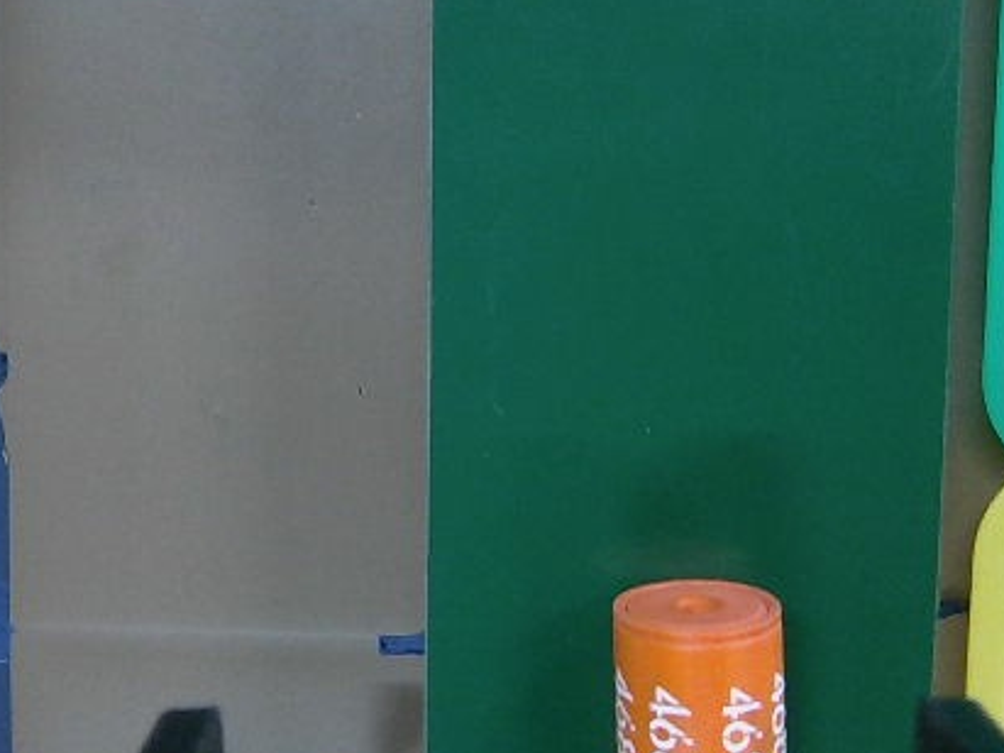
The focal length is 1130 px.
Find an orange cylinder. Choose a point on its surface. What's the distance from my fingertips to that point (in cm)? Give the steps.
Where the fingertips would meet: at (564, 737), depth: about 16.0 cm
Orange cylinder: at (699, 644), depth: about 28.4 cm
Ahead = object depth - fingertip depth = 28.4 - 16.0 = 12.4 cm
Right of the fingertips: about 4.2 cm
Down from the fingertips: about 2.3 cm
Straight-line distance = sqrt(ahead^2 + right^2 + down^2) = sqrt(12.4^2 + 4.2^2 + 2.3^2) = 13.3 cm
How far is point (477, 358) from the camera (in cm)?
32.4
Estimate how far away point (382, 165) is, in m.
0.392
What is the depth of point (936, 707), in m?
0.143
